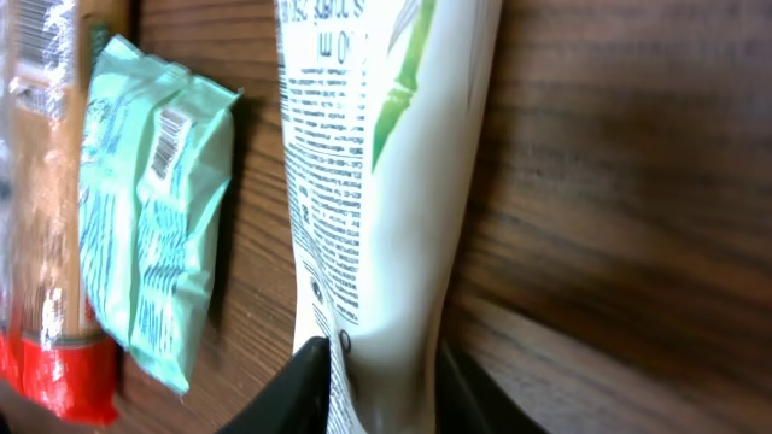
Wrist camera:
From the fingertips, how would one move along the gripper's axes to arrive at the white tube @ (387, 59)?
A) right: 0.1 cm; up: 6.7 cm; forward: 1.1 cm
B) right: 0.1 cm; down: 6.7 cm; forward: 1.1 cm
A) right: 0.1 cm; up: 6.7 cm; forward: 1.1 cm
